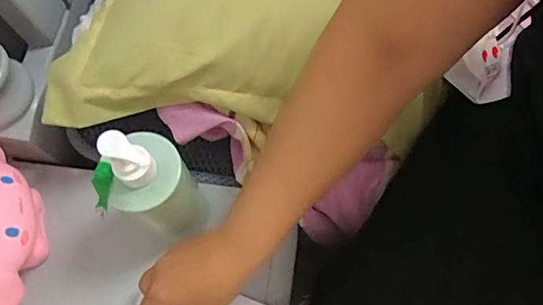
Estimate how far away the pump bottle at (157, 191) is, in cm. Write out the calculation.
Edge pixels: (97, 205), (208, 206)
Actual size ≈ 10.1 cm
Apparent size = √((208 − 97)² + (206 − 205)²) = 111 px
Focal length ≈ 470 px
Distance = focal length × actual size / apparent size = 470 × 10.1 / 111 = 42.8 cm
